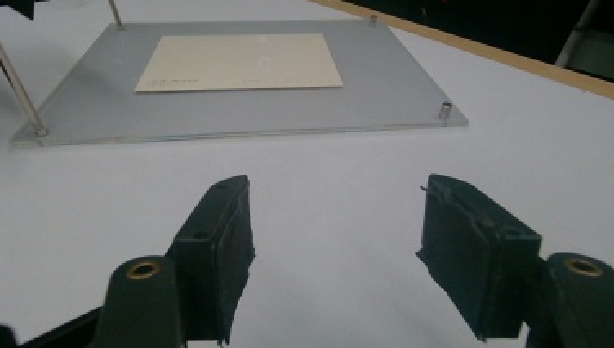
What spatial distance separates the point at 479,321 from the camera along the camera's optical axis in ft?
0.240

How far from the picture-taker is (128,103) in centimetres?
28.7

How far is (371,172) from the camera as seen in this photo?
23.6cm

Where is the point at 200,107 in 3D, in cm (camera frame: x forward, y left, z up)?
(28.7, 8.6, 5.4)

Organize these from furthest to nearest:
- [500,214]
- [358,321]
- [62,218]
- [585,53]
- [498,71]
[585,53] > [498,71] > [62,218] > [358,321] > [500,214]

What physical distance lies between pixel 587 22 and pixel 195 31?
59.97 inches

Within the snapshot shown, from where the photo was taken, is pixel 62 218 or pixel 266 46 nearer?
pixel 62 218

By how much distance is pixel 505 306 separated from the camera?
0.071 meters

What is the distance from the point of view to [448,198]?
86mm

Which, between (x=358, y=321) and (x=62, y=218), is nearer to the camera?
(x=358, y=321)

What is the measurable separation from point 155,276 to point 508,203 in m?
0.218

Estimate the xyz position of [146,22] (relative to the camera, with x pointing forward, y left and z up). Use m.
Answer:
(0.436, 0.198, 0.187)

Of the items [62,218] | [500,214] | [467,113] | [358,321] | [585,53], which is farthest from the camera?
[585,53]

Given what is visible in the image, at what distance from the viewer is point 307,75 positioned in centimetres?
33.7

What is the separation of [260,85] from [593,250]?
0.264m

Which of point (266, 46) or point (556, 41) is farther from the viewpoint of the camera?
point (556, 41)

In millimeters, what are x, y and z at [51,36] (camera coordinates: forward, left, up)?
(390, 282, 151)

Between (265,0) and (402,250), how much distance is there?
1.496 feet

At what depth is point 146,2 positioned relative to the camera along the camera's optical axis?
1.624ft

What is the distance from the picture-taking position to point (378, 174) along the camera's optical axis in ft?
0.770

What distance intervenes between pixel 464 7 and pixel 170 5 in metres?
1.620

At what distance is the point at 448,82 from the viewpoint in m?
0.343

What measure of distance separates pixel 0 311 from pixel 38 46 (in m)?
0.323
